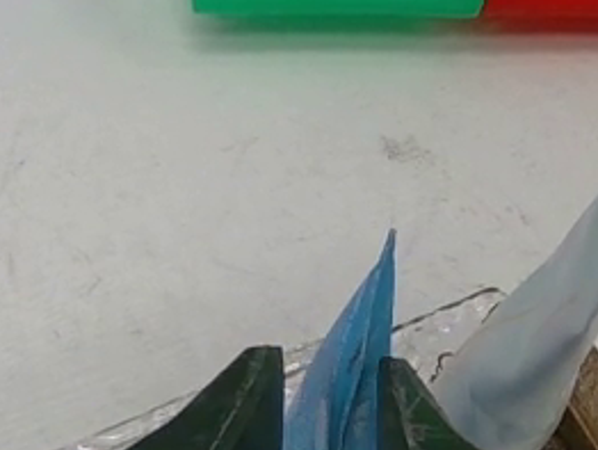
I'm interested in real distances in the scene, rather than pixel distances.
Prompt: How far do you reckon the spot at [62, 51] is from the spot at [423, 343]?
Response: 18.7 cm

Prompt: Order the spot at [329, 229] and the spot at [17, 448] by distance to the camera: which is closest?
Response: The spot at [17, 448]

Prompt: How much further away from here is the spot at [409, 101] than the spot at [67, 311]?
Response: 6.9 cm

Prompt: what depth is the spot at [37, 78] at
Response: 36.4 cm

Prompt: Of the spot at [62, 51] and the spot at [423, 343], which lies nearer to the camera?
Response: The spot at [423, 343]

